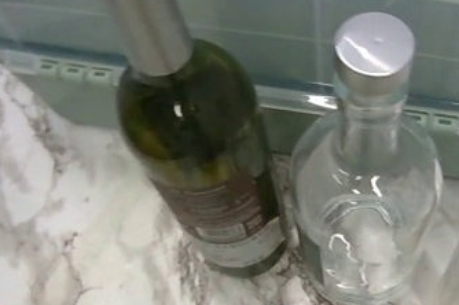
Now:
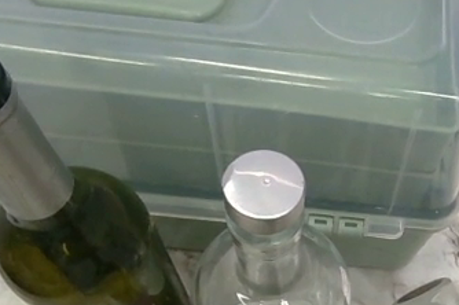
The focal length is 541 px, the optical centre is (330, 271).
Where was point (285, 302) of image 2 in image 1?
[379, 182]
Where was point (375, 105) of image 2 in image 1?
out of view
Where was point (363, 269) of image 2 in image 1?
[449, 180]
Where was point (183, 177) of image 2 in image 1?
[282, 69]
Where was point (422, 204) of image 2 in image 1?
out of view
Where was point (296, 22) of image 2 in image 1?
out of view
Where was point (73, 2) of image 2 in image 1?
out of view
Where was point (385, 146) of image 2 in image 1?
out of view
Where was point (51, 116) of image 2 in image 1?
out of view
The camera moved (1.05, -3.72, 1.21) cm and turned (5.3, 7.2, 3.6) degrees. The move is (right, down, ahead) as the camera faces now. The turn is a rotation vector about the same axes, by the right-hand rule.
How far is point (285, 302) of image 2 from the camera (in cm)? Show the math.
In image 1: (379, 182)
Lens distortion: small
Corrected for the turn = (379, 182) rotated by (-5.3, -7.2, -3.6) degrees = (307, 232)
Shift in y = 232 − 302 = -70 px
Pixels from centre = 232 − 271 = -39 px
Depth = (focal length × move down − pixels from centre × move ahead) / shift = (541 × (-3.72) − (-39) × 1.21) / (-70) = (-2012.52 − (-47.19)) / (-70) = -1965.33 / (-70) = 28.1 cm
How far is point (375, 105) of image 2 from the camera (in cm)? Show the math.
In image 1: out of view, so can't triangulate
Estimated depth ≈ 28.5 cm
